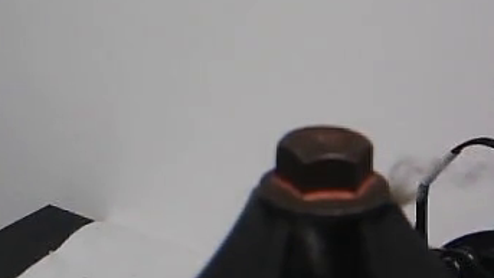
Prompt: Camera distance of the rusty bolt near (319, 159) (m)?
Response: 0.097

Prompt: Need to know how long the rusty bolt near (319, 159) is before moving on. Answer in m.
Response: 0.013

